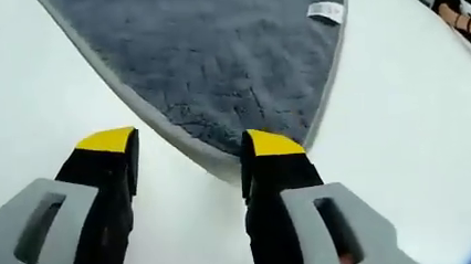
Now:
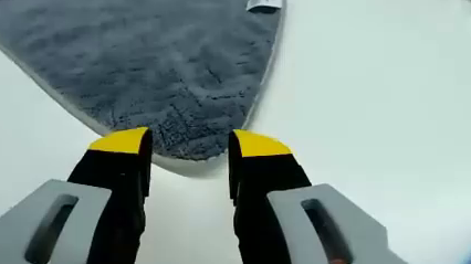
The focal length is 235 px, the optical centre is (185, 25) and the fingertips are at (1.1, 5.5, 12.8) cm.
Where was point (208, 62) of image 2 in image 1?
[270, 62]
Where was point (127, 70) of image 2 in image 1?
[182, 49]
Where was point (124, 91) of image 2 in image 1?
[179, 73]
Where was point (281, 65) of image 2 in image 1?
[338, 84]
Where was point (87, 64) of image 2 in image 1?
[135, 31]
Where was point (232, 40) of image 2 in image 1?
[294, 44]
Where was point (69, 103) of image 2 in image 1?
[110, 71]
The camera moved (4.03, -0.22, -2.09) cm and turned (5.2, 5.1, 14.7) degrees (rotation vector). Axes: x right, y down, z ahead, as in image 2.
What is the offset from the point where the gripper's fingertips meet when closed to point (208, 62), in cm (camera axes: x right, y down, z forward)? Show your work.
Match in image 1: (270, 62)
Lens distortion: too large to triangulate
Depth by eye ≈ 22.9 cm
Right of the camera = (x - centre x) * depth / focal length = (208 - 185) * 22.9 / 235 = 2.2 cm
Down from the camera = (y - centre y) * depth / focal length = (62 - 25) * 22.9 / 235 = 3.6 cm
From the fingertips = (right, down, depth) - fingertips = (2.2, 3.6, 22.9) - (1.1, 5.5, 12.8) = (1.1, -1.9, 10.1) cm
Would closing now pinch that exact spot? no
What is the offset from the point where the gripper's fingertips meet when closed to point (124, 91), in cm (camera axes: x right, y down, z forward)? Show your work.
Match in image 1: (179, 73)
Lens distortion: small
Corrected for the turn = (179, 73) rotated by (-5.2, -5.1, -14.7) degrees = (173, 98)
Disparity in x = 173 - 124 = 49 px
Pixels from centre = 173 - 185 = -12 px
Depth = (focal length * move right - pixels from centre * move ahead) / disparity = (235 * 4.03 - (-12) * (-2.09)) / 49 = (947.05 - 25.08) / 49 = 921.97 / 49 = 18.8 cm
Right of the camera ≈ -5.1 cm
Down from the camera ≈ 5.5 cm
From the fingertips = (right, down, depth) - fingertips = (-5.1, 5.5, 18.8) - (1.1, 5.5, 12.8) = (-6.2, 0.0, 6.0) cm
Would closing now pinch that exact spot? no
